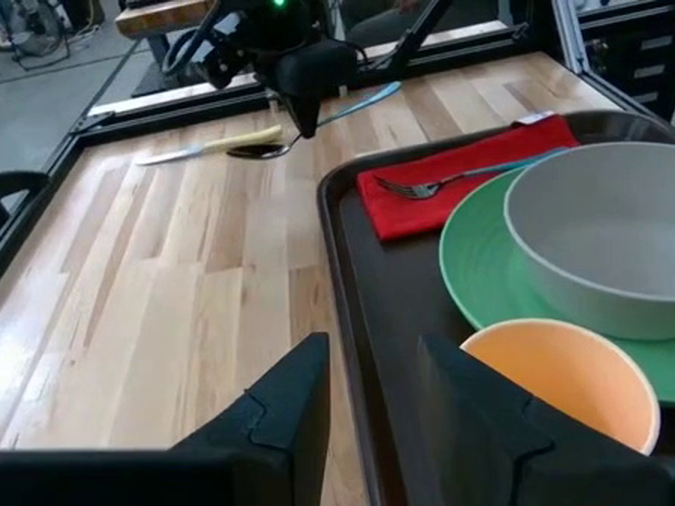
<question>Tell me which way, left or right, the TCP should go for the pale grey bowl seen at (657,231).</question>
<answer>right</answer>
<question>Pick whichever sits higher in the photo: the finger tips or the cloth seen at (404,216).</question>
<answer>the cloth seen at (404,216)</answer>
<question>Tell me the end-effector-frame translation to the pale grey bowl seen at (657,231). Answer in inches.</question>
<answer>9.4 in right; 1.6 in down; 10.5 in forward</answer>
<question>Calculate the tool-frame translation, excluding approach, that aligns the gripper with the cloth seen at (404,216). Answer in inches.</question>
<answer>2.1 in right; 2.1 in down</answer>
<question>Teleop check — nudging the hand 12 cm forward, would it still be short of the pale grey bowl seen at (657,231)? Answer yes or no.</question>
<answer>yes</answer>
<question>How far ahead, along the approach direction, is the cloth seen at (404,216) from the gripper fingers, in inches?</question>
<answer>approximately 14.3 in</answer>
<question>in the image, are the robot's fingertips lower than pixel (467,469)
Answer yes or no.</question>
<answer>no</answer>
